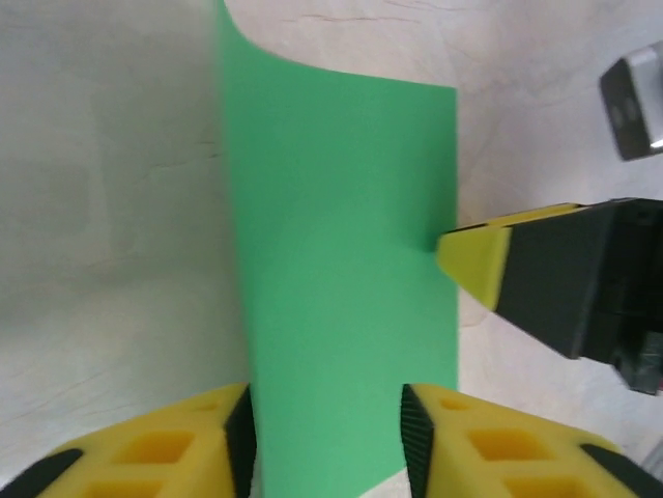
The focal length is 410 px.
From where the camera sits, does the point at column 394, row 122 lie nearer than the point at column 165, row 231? nope
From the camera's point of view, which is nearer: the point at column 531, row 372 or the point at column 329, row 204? the point at column 329, row 204
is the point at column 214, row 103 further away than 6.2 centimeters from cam yep
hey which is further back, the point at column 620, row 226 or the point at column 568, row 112 the point at column 568, row 112
